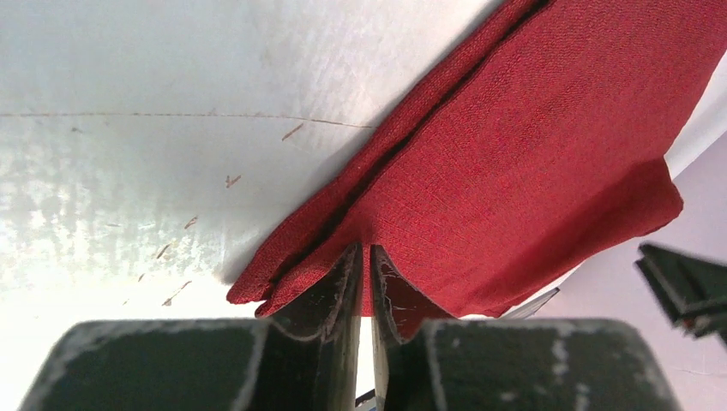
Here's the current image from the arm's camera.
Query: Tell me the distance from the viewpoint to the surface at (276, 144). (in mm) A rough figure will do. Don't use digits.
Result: ninety-two millimetres
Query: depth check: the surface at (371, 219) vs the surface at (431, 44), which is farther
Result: the surface at (371, 219)
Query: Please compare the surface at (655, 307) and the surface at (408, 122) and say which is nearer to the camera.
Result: the surface at (408, 122)
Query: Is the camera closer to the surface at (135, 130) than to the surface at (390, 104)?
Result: yes
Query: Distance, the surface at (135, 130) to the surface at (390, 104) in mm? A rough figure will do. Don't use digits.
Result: sixty-four millimetres
